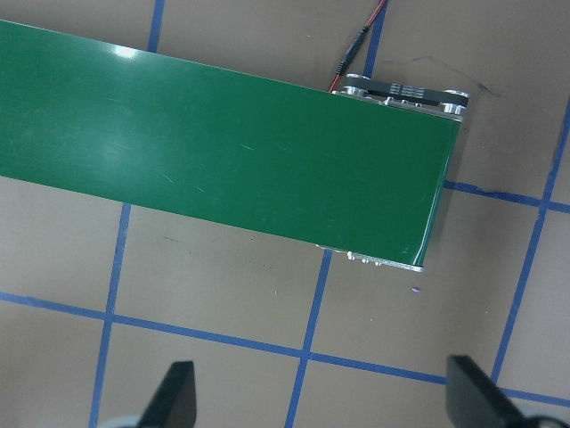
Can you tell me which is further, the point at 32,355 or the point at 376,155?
the point at 32,355

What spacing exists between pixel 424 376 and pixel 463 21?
1.380 feet

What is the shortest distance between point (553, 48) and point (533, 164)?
0.428 feet

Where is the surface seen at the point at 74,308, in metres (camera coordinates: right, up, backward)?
(-0.260, -0.116, -0.499)

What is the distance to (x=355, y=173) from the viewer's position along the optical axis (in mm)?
407

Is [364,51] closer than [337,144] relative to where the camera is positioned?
No

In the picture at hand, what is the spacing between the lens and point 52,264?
1.613 feet

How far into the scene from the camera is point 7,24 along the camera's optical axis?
392mm

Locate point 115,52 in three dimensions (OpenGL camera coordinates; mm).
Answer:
(-167, 155, -396)

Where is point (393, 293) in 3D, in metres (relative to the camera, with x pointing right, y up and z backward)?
(0.126, -0.097, -0.498)

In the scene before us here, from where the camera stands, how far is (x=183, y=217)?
48.4 centimetres

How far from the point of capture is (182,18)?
1.490 ft

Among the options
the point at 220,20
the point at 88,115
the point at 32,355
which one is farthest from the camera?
the point at 32,355

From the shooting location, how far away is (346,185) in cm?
40.8

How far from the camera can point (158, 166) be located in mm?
407

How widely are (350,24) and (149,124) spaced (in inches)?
9.61

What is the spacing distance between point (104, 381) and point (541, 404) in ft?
1.807

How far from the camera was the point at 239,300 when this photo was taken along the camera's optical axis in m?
0.498

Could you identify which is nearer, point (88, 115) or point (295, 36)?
point (88, 115)

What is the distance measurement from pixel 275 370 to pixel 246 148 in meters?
0.280

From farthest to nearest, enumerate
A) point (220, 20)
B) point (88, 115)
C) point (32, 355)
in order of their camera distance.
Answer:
point (32, 355) → point (220, 20) → point (88, 115)

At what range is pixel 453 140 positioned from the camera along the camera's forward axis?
0.403 m

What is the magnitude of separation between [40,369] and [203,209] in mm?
315
